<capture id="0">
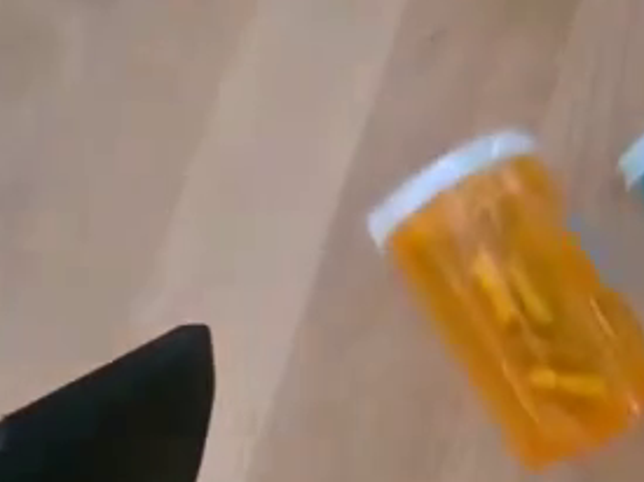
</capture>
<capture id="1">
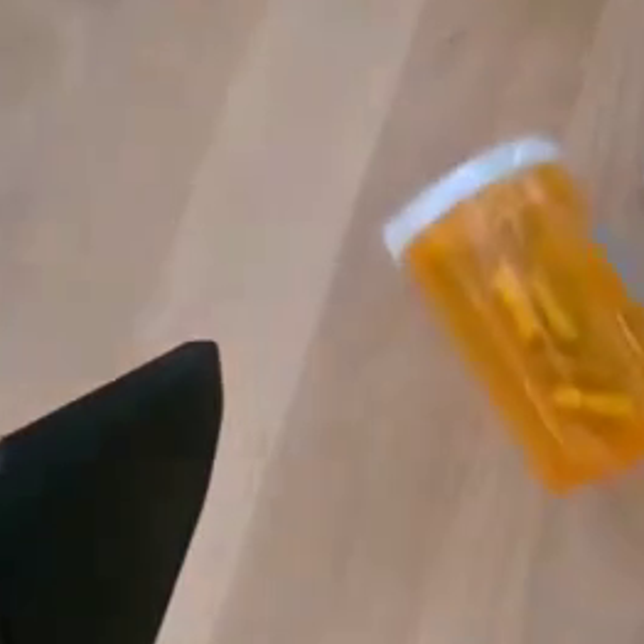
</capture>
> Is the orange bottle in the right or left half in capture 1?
right
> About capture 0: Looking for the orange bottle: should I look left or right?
right
